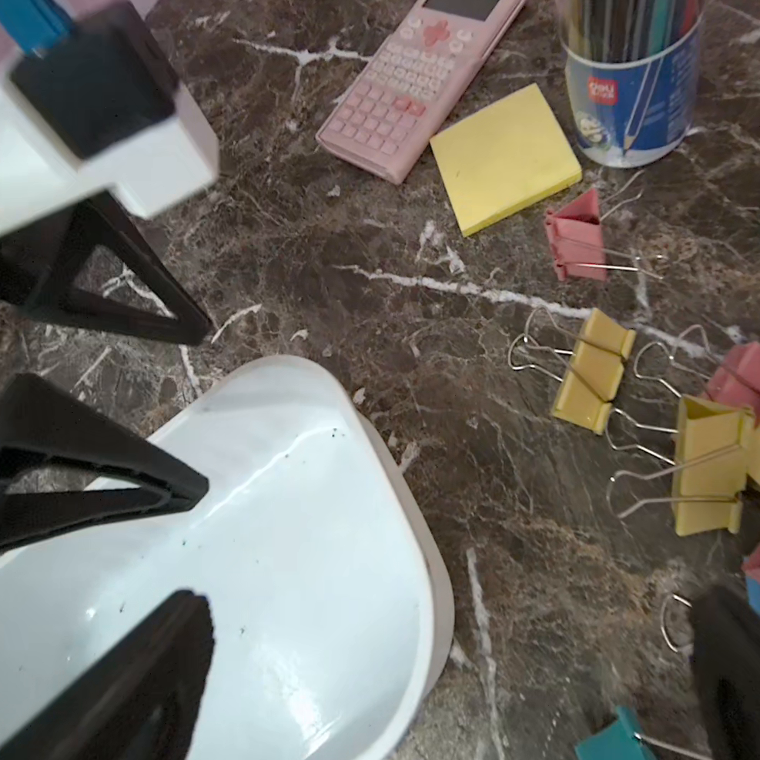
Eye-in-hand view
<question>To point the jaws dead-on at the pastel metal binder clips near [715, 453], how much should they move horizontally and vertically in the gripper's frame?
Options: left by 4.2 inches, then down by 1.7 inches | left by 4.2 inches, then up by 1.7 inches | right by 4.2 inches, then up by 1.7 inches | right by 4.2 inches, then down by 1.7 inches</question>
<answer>right by 4.2 inches, then down by 1.7 inches</answer>
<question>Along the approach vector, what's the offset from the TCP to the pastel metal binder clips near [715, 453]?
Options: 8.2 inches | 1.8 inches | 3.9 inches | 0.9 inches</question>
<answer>3.9 inches</answer>
